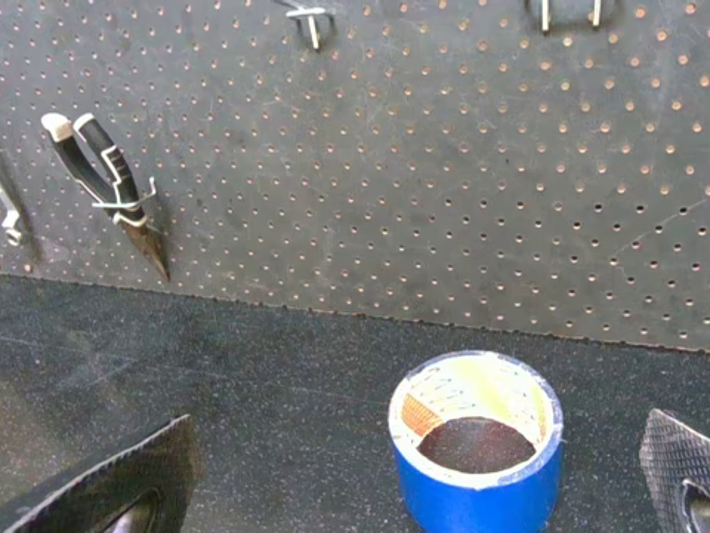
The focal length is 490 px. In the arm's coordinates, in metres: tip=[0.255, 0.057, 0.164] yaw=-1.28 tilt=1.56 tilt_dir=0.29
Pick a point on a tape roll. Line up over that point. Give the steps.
Tape roll: at (474, 384)
Going straight down, the gripper lands: below the image
Gap right in the image ≈ 0.020 m
Gap up in the image ≈ 0.151 m
Image right, in the arm's axes = (cos(yaw), sin(yaw)) = (cos(-1.28), sin(-1.28)) = (0.287, -0.958)
Image up, in the arm's axes = (-sin(yaw), cos(yaw)) = (0.958, 0.287)
Move = gap right * image right + gap up * image up = 0.020 * (0.287, -0.958) + 0.151 * (0.958, 0.287) = (0.150, 0.024) m
Goal = tip + move = (0.255, 0.057) + (0.150, 0.024) = (0.405, 0.081) m
Distance to move = sqrt(0.150^2 + 0.024^2) = 0.152 m
Lined up before moving (within 0.02 m)? 0.152 >= 0.02, so no
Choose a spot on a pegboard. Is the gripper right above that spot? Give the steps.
Pegboard: at (616, 182)
Going straight down, the gripper lands: below the image
Gap right in the image ≈ 0.120 m
Gap up in the image ≈ 0.234 m
Image right, in the arm's axes = (cos(yaw), sin(yaw)) = (cos(-1.28), sin(-1.28)) = (0.287, -0.958)
Image up, in the arm's axes = (-sin(yaw), cos(yaw)) = (0.958, 0.287)
Move = gap right * image right + gap up * image up = 0.120 * (0.287, -0.958) + 0.234 * (0.958, 0.287) = (0.259, -0.048) m
Goal = tip + move = (0.255, 0.057) + (0.259, -0.048) = (0.514, 0.009) m
Distance to move = sqrt(0.259^2 + (-0.048)^2) = 0.263 m
Lined up (within 0.02 m)? 0.263 >= 0.02, so no
